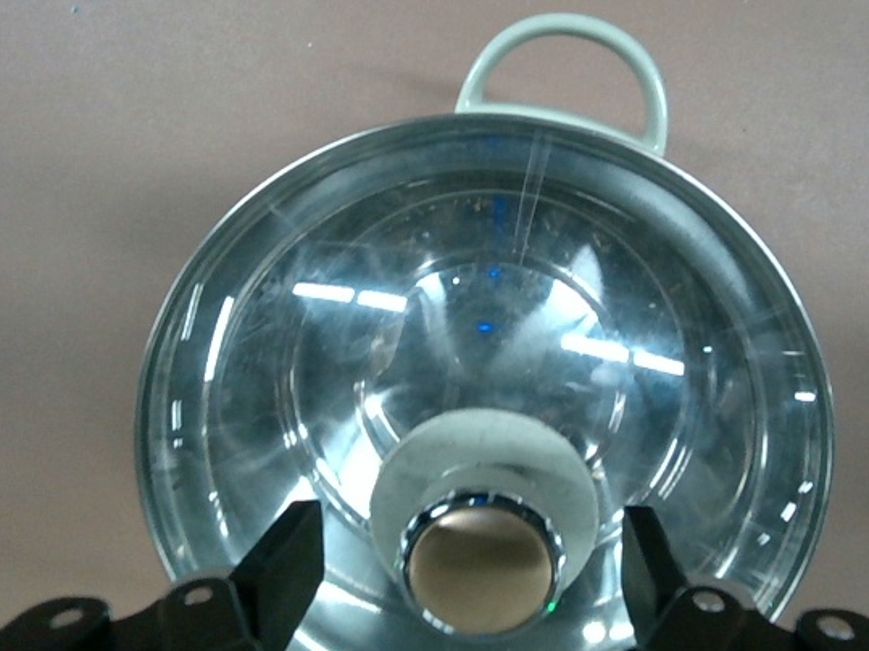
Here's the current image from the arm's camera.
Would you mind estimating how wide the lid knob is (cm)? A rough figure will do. 4 cm
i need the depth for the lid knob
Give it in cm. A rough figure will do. 15 cm
